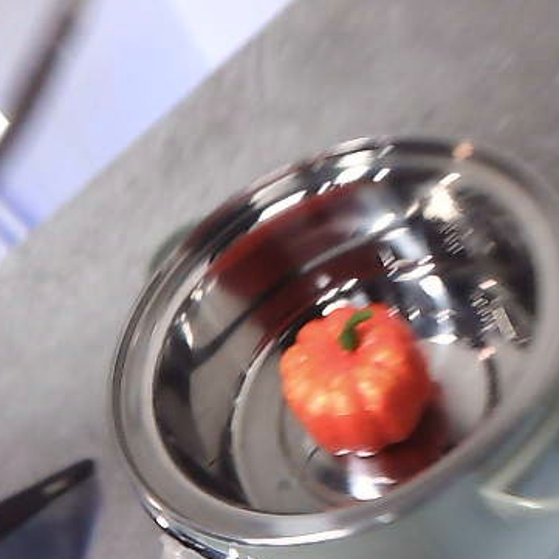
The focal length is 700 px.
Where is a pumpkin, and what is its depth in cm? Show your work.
Pixel: (356, 380)
Opposite edges: (323, 318), (389, 448)
Size in pixels = sqrt((389 - 323)^2 + (448 - 318)^2) = 146 px
True size ≈ 7.8 cm
Distance from the camera = focal length * true size / size in pixels = 700 * 7.8 / 146 = 37.4 cm
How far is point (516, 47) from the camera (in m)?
0.622
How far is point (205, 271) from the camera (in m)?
0.403
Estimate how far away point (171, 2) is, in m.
1.070
